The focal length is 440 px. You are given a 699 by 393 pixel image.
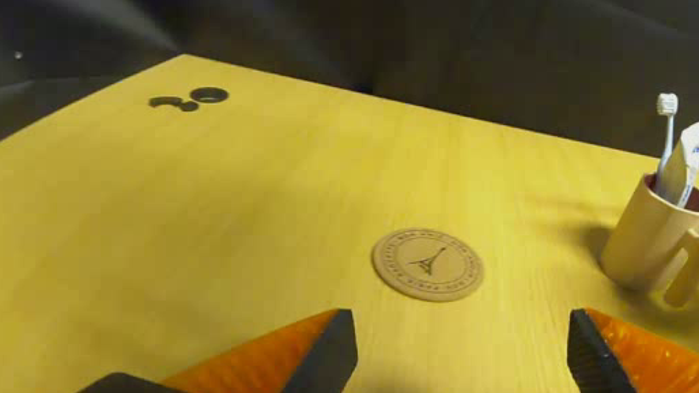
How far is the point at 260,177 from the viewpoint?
41.5cm

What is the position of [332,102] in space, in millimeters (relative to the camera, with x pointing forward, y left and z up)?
(585, 26, 143)

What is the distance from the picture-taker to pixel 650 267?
0.995ft

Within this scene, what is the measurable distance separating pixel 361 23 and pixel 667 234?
471 millimetres

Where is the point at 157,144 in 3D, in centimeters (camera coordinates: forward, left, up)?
(43.3, 20.9, 5.2)

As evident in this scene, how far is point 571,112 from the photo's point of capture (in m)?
0.561

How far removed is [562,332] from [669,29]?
48.7 centimetres

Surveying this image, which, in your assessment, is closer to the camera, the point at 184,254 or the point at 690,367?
the point at 690,367

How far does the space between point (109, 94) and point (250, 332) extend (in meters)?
0.427

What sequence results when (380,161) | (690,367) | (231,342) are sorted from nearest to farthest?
(690,367) < (231,342) < (380,161)

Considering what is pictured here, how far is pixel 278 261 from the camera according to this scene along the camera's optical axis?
32.6cm

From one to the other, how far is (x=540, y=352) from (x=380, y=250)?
0.151m

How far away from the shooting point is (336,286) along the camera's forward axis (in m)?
0.312

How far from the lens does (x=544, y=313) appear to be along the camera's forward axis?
0.297 metres

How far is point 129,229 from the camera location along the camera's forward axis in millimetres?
326

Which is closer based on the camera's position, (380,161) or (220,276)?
(220,276)

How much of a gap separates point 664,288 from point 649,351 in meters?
0.287

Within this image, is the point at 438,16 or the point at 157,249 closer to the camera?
the point at 157,249

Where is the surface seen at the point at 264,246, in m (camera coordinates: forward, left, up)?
(0.338, 0.068, -0.045)

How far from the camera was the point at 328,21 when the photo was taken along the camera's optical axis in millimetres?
553

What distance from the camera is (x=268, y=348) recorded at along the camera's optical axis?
0.131m

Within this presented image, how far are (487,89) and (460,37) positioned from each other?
98mm

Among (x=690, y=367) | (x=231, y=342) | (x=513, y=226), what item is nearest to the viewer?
(x=690, y=367)
